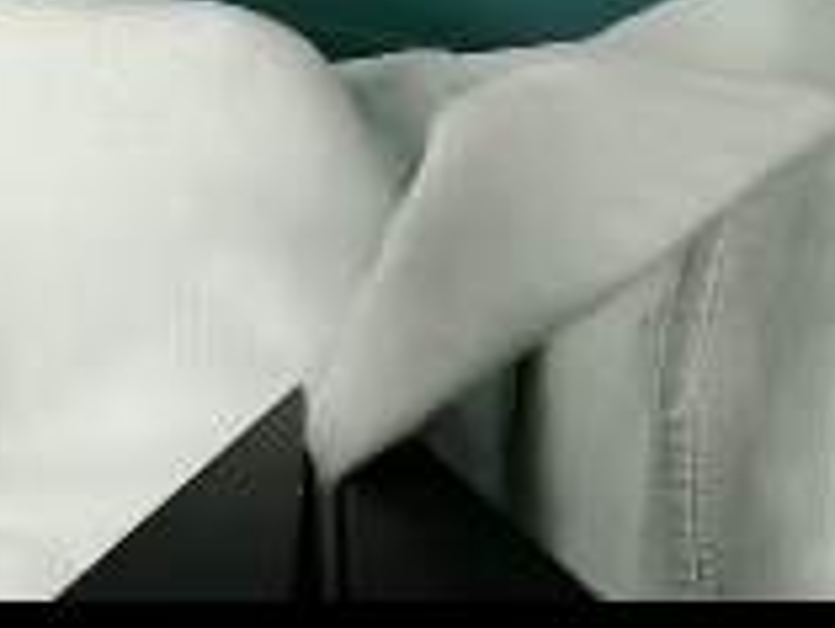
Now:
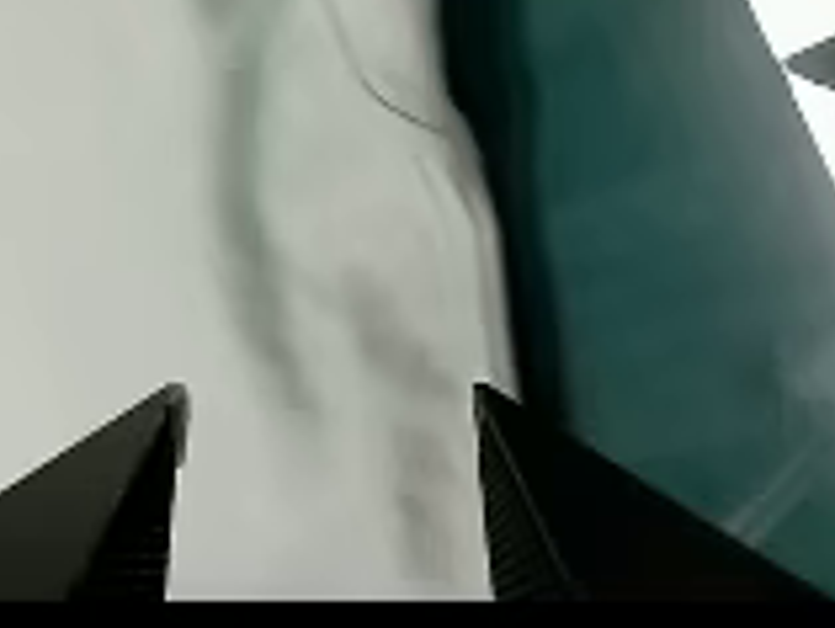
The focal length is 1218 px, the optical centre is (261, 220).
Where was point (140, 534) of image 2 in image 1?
on the gripper
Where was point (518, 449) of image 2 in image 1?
on the gripper
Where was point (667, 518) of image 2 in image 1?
on the gripper
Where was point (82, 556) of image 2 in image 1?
on the gripper
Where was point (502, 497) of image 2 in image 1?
on the gripper
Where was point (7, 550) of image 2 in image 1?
on the gripper
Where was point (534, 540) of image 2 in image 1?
on the gripper
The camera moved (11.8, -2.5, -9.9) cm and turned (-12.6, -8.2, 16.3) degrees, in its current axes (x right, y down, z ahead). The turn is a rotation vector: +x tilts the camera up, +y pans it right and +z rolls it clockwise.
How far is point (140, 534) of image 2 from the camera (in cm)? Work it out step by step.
In image 1: it moves with the camera, so can't triangulate
Depth by eye: about 17.2 cm
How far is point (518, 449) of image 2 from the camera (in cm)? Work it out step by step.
In image 1: it moves with the camera, so can't triangulate
Depth by eye: about 16.8 cm
